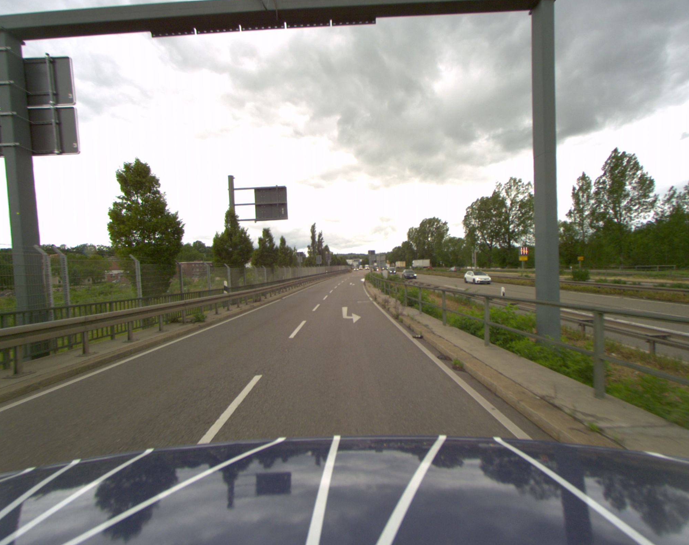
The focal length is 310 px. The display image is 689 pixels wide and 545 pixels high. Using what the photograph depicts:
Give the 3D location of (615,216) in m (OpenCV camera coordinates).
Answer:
(41.74, -8.61, 49.57)

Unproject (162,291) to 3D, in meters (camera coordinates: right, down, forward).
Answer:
(-6.53, 0.68, 10.93)

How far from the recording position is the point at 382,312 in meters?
14.0

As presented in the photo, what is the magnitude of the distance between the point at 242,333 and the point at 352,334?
349cm

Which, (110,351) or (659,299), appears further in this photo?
(659,299)

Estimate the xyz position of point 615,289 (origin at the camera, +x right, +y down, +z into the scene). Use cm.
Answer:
(1871, 120, 2212)

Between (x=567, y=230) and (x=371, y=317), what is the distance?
206 ft

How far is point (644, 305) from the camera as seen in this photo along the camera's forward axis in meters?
18.1

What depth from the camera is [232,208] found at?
22.6 metres

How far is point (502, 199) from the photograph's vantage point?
77.9 m

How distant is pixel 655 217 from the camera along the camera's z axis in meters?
48.4

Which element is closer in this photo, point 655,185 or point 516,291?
point 516,291

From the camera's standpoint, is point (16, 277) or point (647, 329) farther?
point (647, 329)

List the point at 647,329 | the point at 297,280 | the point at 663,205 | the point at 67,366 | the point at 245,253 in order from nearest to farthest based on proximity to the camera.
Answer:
the point at 67,366, the point at 647,329, the point at 245,253, the point at 297,280, the point at 663,205

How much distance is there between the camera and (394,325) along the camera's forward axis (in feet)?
34.6

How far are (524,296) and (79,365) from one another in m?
25.6

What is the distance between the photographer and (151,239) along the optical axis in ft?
33.9

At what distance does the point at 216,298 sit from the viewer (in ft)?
41.4

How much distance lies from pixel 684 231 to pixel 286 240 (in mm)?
55136

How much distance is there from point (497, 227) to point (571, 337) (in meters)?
79.3

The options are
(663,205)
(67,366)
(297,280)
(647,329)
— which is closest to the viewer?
(67,366)

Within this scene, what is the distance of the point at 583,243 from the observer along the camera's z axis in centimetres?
5963

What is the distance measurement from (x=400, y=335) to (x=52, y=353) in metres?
8.08
